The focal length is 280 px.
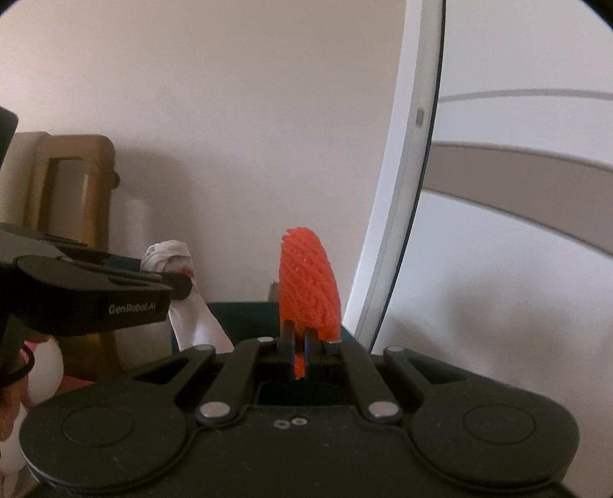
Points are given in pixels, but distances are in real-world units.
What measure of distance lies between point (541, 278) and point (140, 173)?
67.0 centimetres

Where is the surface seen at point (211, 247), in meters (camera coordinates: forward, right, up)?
(0.558, -0.189, 0.032)

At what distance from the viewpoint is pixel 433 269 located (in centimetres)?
45.6

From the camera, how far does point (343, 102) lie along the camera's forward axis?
516 millimetres

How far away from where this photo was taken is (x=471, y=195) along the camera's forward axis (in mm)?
376

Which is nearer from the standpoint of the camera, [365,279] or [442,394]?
[442,394]

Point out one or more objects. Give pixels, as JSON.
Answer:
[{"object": "bright orange foam net", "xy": [308, 287]}]

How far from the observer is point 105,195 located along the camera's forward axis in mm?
394

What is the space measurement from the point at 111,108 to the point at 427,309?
70.9 cm

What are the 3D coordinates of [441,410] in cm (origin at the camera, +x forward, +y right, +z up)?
(5.3, 3.2, -3.4)

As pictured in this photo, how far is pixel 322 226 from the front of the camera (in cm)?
60.5

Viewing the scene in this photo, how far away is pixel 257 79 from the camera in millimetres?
456

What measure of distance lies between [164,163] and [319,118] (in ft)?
1.052

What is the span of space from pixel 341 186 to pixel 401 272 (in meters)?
0.219

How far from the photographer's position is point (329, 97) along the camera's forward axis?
0.506 metres

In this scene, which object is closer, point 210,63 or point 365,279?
point 210,63

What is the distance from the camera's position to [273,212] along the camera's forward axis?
1.861ft

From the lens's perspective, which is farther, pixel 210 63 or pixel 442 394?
pixel 210 63
